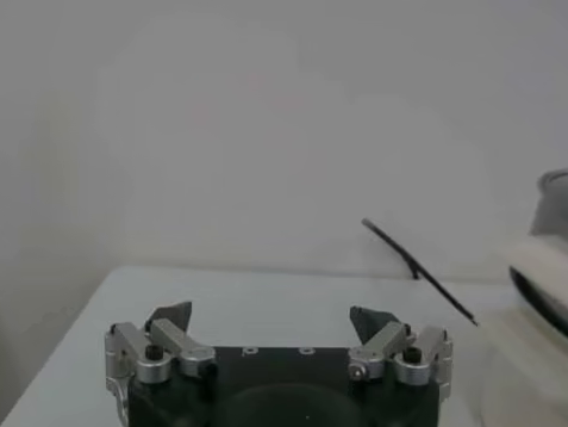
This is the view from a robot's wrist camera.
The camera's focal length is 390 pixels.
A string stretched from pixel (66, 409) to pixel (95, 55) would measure 39.5cm.
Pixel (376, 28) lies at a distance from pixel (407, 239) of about 28.9cm.
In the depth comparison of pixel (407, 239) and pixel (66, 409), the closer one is pixel (66, 409).
